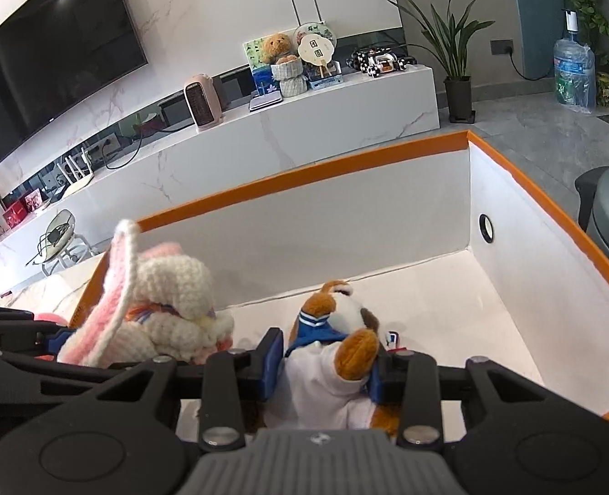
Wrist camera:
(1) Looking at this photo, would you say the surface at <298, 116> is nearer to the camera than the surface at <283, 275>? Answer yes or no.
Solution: no
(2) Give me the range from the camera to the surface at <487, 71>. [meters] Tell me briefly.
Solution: Maybe 1.57m.
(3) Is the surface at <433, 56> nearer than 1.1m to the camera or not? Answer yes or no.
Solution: no
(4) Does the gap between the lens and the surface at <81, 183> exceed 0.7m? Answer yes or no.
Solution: yes
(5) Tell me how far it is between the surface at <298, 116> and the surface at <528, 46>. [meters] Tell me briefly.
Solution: Estimated: 1.51m.
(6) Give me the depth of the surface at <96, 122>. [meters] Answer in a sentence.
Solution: I'd estimate 1.48m.
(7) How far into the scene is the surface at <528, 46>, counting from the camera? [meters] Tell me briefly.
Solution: 1.45m from the camera.
